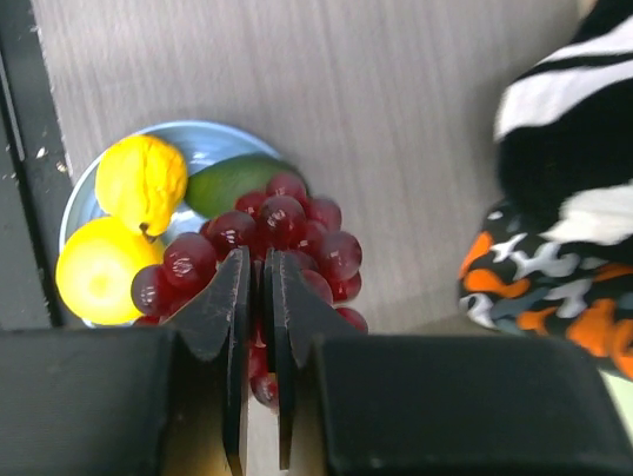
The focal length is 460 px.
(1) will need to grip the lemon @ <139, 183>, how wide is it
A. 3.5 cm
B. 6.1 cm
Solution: B
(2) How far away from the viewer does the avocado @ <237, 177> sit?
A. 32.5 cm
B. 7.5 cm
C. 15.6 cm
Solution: A
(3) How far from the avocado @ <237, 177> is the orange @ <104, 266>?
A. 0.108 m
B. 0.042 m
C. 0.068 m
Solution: A
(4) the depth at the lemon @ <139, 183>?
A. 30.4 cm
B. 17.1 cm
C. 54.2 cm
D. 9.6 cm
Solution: A
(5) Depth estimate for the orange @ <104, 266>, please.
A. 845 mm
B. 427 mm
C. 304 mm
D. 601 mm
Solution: C
